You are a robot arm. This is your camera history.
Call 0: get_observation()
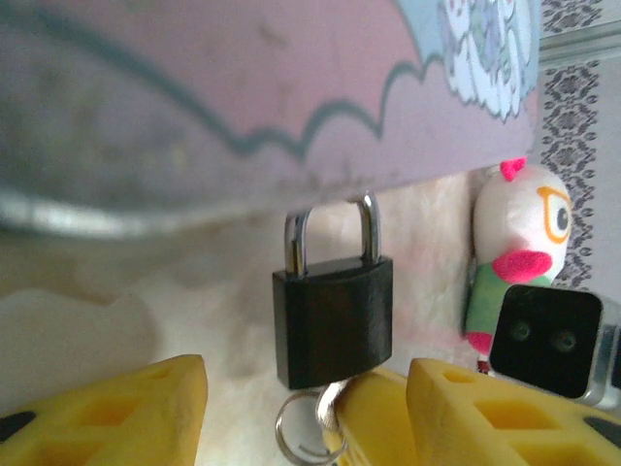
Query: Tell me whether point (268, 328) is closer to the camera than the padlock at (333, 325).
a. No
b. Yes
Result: a
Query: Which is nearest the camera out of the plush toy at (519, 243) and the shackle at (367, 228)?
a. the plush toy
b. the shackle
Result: b
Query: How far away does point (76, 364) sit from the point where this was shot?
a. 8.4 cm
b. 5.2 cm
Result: a
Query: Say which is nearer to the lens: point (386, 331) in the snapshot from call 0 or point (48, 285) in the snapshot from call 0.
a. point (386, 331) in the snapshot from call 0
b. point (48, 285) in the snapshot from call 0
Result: b
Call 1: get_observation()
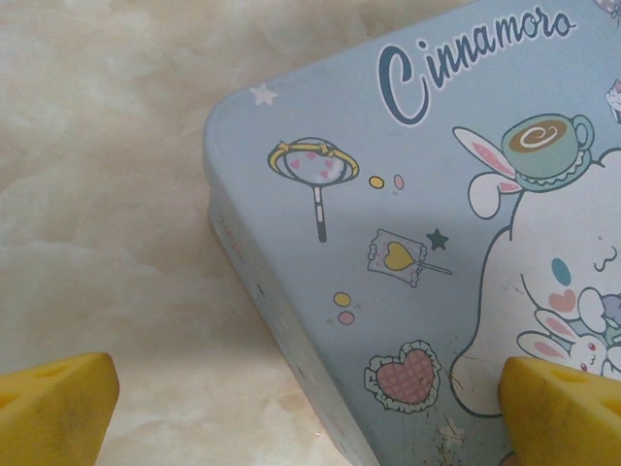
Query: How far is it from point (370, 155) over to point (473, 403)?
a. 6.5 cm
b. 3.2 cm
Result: a
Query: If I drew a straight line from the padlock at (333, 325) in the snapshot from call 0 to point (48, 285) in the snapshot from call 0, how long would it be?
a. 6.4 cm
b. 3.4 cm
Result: a
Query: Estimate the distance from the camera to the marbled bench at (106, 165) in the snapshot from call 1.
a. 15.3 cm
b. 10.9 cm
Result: a
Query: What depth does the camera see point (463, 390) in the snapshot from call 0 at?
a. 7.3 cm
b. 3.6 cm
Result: a
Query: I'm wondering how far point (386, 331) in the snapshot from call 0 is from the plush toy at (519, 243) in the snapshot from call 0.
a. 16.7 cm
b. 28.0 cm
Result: b
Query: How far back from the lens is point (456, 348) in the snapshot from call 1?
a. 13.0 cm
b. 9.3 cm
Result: b
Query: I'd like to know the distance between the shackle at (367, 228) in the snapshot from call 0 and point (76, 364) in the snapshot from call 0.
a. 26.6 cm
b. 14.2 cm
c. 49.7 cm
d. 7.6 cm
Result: d
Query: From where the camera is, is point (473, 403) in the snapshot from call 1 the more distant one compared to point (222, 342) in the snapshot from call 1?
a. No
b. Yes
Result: a
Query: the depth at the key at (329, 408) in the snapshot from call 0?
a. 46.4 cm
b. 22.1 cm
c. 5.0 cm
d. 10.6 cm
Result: d
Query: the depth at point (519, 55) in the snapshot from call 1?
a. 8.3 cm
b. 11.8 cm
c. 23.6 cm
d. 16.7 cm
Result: b
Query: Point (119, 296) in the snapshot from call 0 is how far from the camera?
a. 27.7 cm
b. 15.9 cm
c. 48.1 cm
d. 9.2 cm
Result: d
